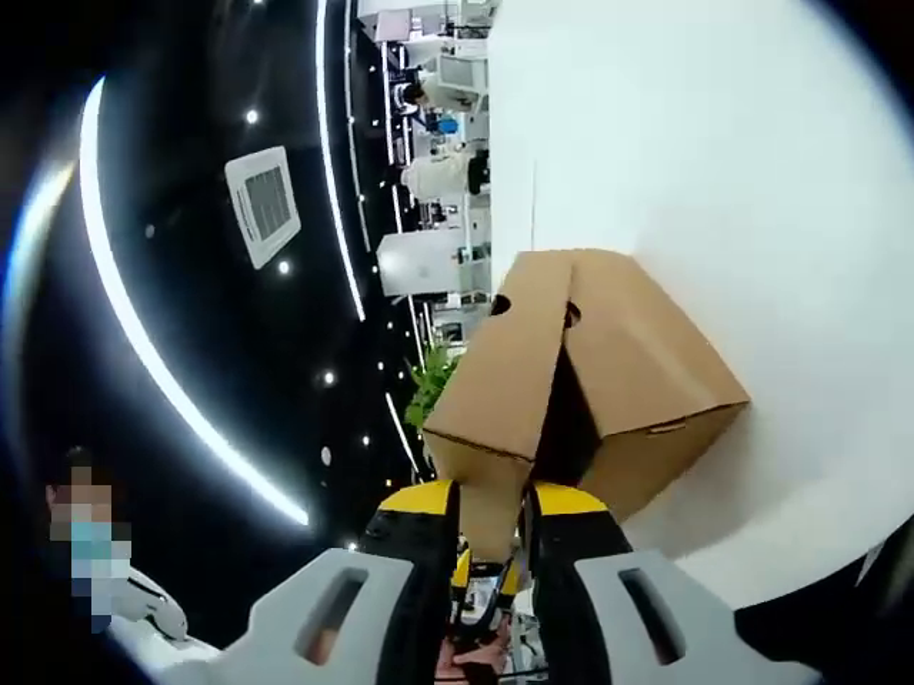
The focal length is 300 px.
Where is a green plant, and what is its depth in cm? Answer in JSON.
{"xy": [430, 381], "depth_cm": 88.6}
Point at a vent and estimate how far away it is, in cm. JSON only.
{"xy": [259, 179], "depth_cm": 167.4}
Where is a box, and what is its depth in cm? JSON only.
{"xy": [589, 386], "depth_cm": 11.7}
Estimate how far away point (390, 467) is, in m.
5.045
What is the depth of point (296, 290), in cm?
281.8
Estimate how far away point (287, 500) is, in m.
2.079
